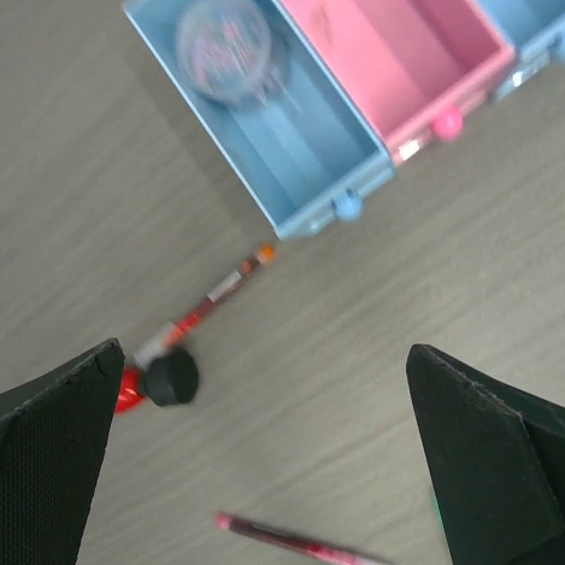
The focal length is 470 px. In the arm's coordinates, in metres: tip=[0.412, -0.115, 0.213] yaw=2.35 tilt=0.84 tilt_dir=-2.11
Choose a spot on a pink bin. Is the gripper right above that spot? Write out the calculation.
Pink bin: pixel (417, 63)
Where the gripper would land: (346, 299)
Offset right in the picture ≈ 0.046 m
Offset up in the picture ≈ 0.154 m
Picture right, in the arm's axes = (cos(yaw), sin(yaw)) = (cos(2.35), sin(2.35)) = (-0.703, 0.711)
Picture up, in the arm's axes = (-sin(yaw), cos(yaw)) = (-0.711, -0.703)
Move = offset right * picture right + offset up * picture up = 0.046 * (-0.703, 0.711) + 0.154 * (-0.711, -0.703) = (-0.142, -0.076) m
Goal = tip + move = (0.412, -0.115) + (-0.142, -0.076) = (0.270, -0.191) m
Distance to move = sqrt((-0.142)^2 + (-0.076)^2) = 0.161 m
Lined up (within 0.02 m)? 0.161 >= 0.02, so no
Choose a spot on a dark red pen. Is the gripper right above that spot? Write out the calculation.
Dark red pen: pixel (299, 547)
Where the gripper would land: (346, 299)
Offset right in the picture ≈ -0.033 m
Offset up in the picture ≈ -0.190 m
Picture right, in the arm's axes = (cos(yaw), sin(yaw)) = (cos(2.35), sin(2.35)) = (-0.703, 0.711)
Picture up, in the arm's axes = (-sin(yaw), cos(yaw)) = (-0.711, -0.703)
Move = offset right * picture right + offset up * picture up = -0.033 * (-0.703, 0.711) + (-0.190) * (-0.711, -0.703) = (0.158, 0.110) m
Goal = tip + move = (0.412, -0.115) + (0.158, 0.110) = (0.570, -0.005) m
Distance to move = sqrt(0.158^2 + 0.110^2) = 0.193 m
Lined up (within 0.02 m)? 0.193 >= 0.02, so no
